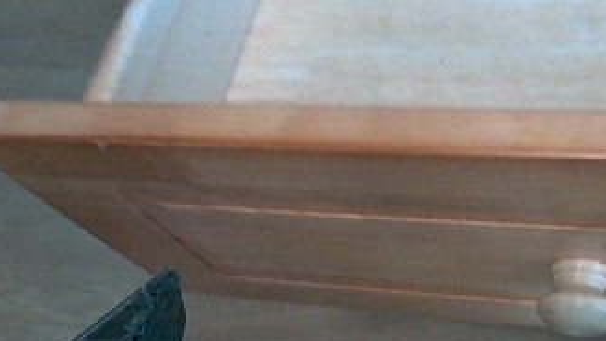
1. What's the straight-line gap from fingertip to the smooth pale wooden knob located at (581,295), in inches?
5.0 inches.
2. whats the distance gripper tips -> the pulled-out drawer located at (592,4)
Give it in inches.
9.9 inches.
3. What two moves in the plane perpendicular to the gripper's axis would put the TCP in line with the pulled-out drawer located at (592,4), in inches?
Right: 2.9 inches, down: 1.9 inches.
